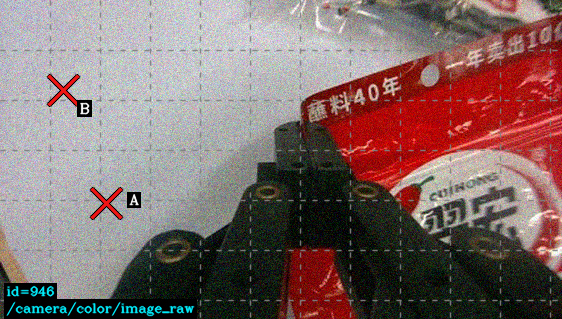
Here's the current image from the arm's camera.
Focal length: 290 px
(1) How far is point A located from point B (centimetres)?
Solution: 7.2
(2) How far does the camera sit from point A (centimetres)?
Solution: 13.6
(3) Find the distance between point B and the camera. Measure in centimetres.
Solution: 15.6
